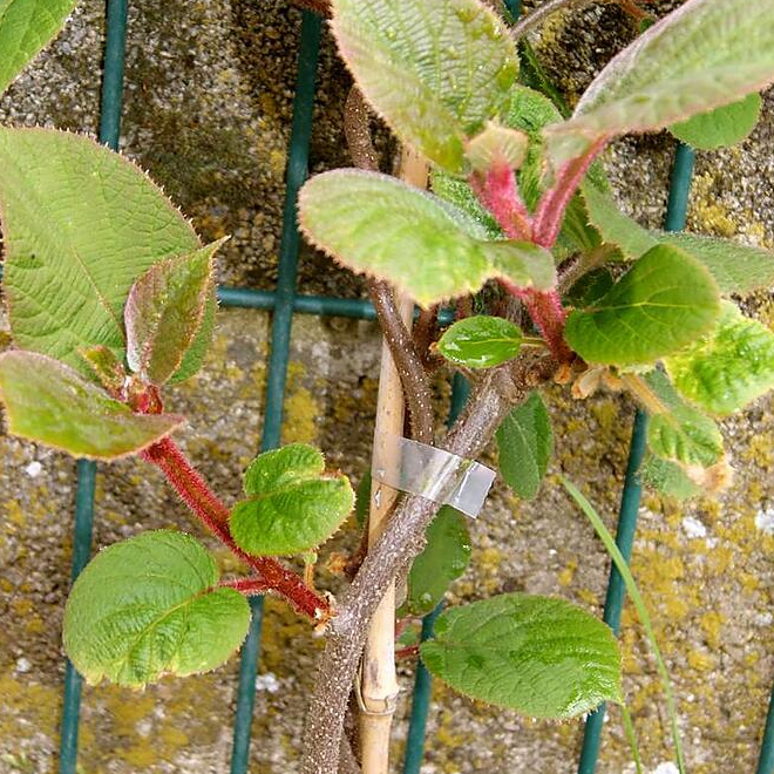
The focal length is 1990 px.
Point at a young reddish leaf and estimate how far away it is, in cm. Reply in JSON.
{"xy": [169, 312], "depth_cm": 59.4}
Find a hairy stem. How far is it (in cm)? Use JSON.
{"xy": [337, 699], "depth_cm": 63.3}
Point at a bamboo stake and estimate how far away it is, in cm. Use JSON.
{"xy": [381, 491], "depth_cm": 65.4}
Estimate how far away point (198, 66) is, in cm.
70.2
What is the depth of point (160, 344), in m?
0.596
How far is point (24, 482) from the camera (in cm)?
72.4
